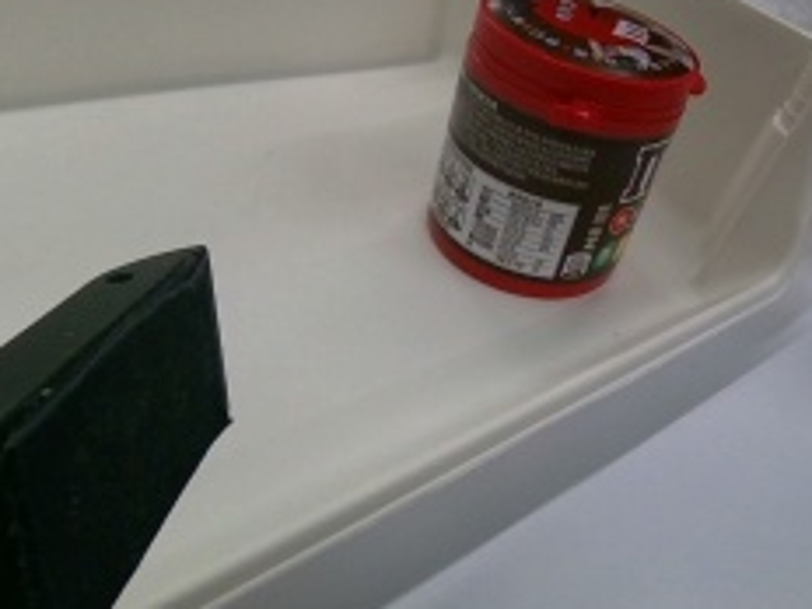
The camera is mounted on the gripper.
Give a pixel on the jar, and its distance along the optical axis in centimetres.
(561, 141), 20cm
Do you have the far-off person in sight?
nope
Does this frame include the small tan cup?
nope
